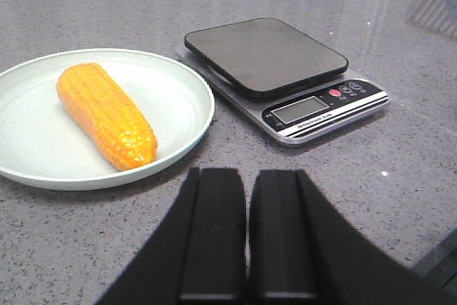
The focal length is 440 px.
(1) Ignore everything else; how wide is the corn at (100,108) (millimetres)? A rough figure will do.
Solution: 43 mm
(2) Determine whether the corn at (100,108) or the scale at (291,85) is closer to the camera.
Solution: The corn
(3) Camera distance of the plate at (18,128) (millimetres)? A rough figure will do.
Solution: 374 mm
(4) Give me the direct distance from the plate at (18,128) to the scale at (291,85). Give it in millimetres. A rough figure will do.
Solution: 242 mm
